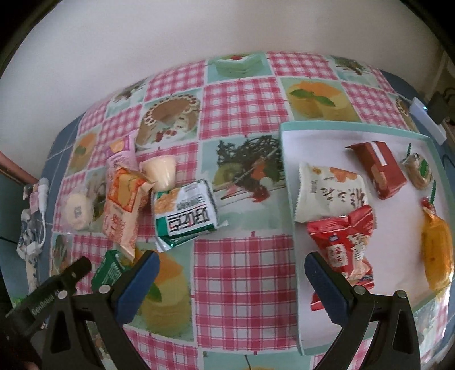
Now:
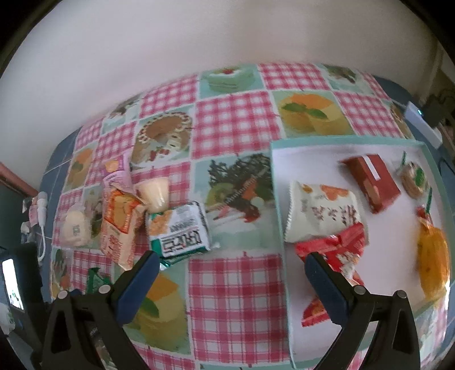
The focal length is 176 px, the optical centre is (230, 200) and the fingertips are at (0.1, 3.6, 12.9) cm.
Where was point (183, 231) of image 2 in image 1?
[190, 208]
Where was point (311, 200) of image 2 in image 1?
[320, 181]
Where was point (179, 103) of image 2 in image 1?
[186, 87]
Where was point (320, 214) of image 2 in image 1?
[329, 195]
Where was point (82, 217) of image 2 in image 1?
[84, 198]
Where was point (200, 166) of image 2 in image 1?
[208, 146]
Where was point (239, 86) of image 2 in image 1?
[247, 71]
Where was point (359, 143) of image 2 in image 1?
[366, 131]
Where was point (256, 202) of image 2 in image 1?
[264, 182]
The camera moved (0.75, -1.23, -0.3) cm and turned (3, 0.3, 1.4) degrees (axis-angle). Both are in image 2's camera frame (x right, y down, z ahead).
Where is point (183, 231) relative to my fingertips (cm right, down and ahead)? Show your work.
Match in image 1: (190, 208)
Lens distortion: small
Corrected for the turn = (190, 208) rotated by (-3, -0.3, -1.4) degrees = (189, 218)
Shift in y = 218 - 231 = -13 px
Pixels from centre = 218 - 200 = 18 px
Depth = (focal length * move down - pixels from centre * move ahead) / shift = (176 * (-1.23) - 18 * (-0.3)) / (-13) = (-216.48 - (-5.4)) / (-13) = -211.08 / (-13) = 16.2 cm
Right of the camera ≈ -4.5 cm
Down from the camera ≈ 2.9 cm
From the fingertips = (right, down, depth) - fingertips = (-4.5, 2.9, 16.2) - (0.1, 3.6, 12.9) = (-4.6, -0.7, 3.3) cm
Would the fingertips close on that exact spot? no
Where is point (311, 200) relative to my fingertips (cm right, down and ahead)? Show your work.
Match in image 1: (320, 181)
Lens distortion: too large to triangulate
Estimated depth ≈ 15.4 cm
Right of the camera ≈ 7.6 cm
Down from the camera ≈ 0.0 cm
From the fingertips = (right, down, depth) - fingertips = (7.6, 0.0, 15.4) - (0.1, 3.6, 12.9) = (7.5, -3.6, 2.5) cm
Would the fingertips close on that exact spot? no
